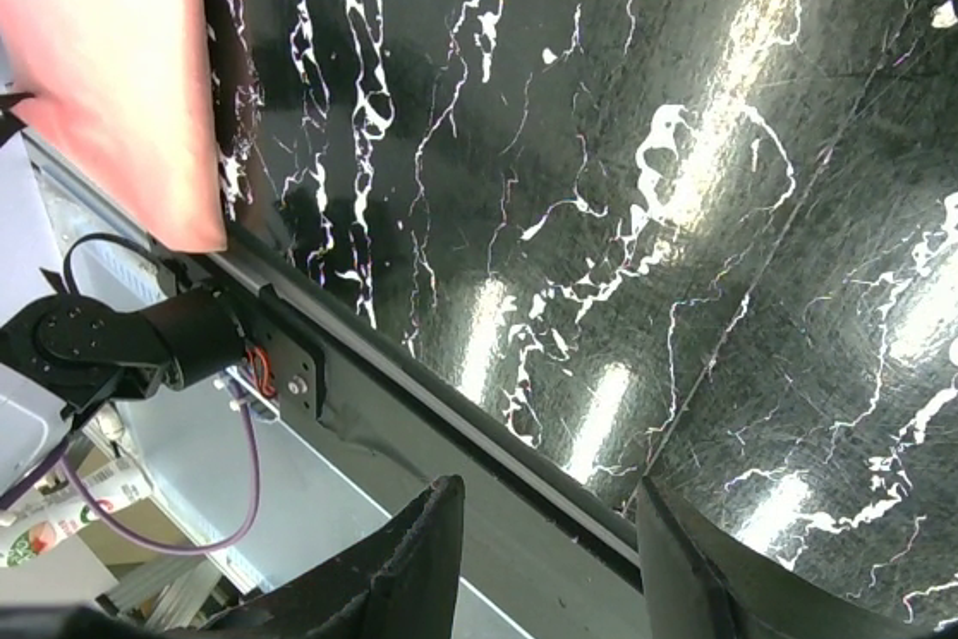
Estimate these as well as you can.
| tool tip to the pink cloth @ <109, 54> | 42.9 cm |
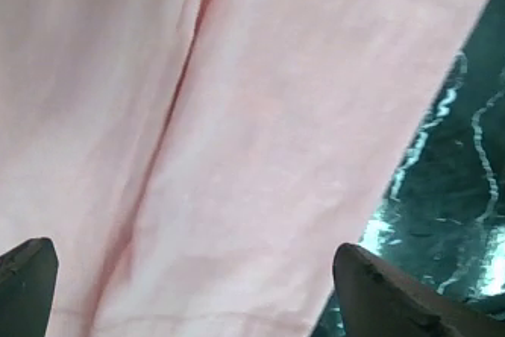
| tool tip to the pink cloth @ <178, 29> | 10.3 cm |
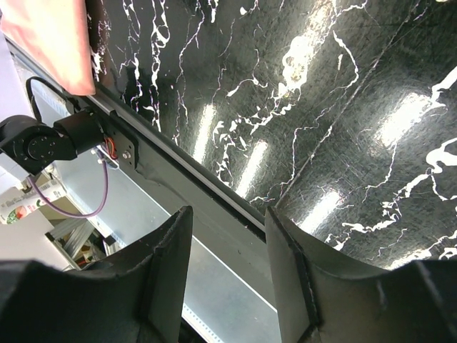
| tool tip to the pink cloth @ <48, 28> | 40.0 cm |
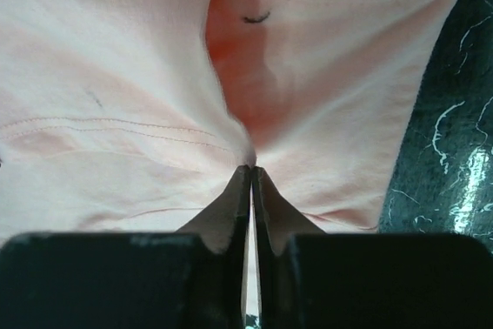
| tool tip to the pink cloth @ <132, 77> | 6.7 cm |
